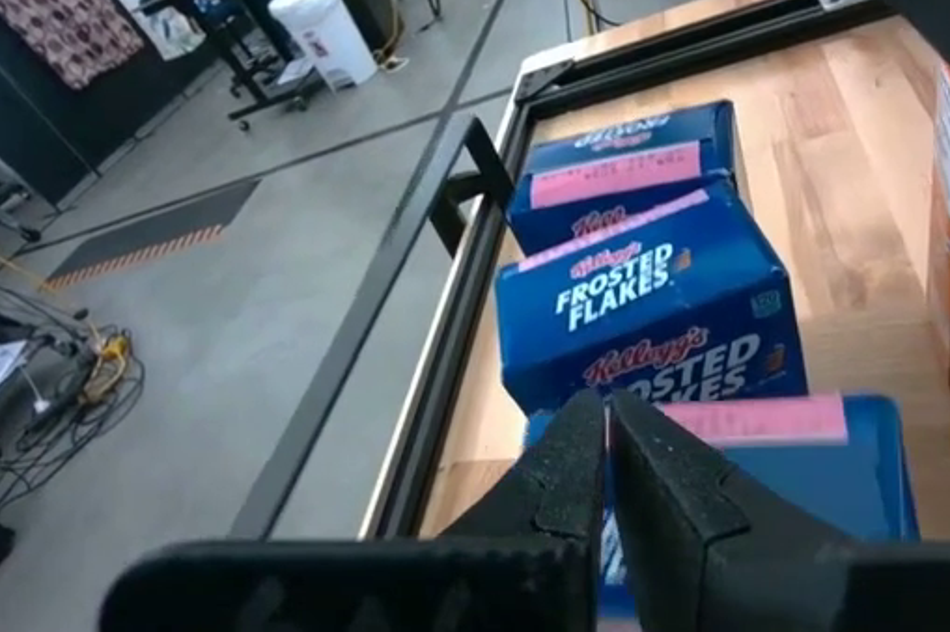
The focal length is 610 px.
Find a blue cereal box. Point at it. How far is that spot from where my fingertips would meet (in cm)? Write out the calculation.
Where the fingertips would meet: at (606, 415), depth: about 11.0 cm
Blue cereal box: at (601, 174), depth: about 18.9 cm
Forward = object depth - fingertip depth = 18.9 - 11.0 = 7.9 cm
Right of the fingertips: about 0.6 cm
Down from the fingertips: about -6.1 cm
Total distance = sqrt(forward^2 + right^2 + down^2) = sqrt(7.9^2 + 0.6^2 + (-6.1)^2) = 10.0 cm
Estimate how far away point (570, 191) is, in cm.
19.1
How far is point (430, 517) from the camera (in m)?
0.333
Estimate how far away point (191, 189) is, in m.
3.616
